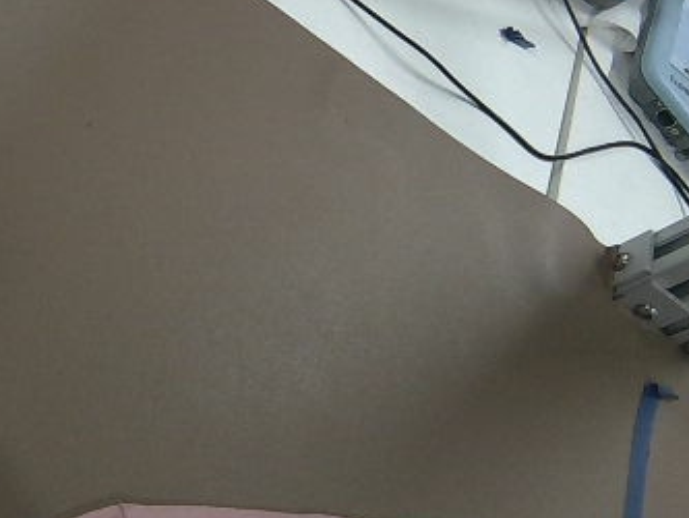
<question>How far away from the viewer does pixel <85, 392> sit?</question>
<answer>~309 mm</answer>
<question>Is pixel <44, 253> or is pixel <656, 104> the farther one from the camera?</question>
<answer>Pixel <656, 104></answer>
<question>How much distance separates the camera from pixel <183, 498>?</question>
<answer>~315 mm</answer>
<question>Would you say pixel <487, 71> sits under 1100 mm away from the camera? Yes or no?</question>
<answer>Yes</answer>
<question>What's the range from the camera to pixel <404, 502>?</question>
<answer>~366 mm</answer>
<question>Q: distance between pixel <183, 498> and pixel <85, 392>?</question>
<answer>~46 mm</answer>
